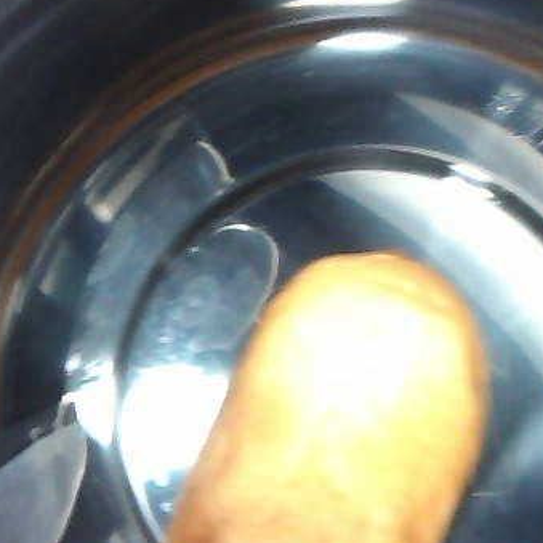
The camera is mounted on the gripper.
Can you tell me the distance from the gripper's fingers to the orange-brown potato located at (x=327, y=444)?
0.007 m

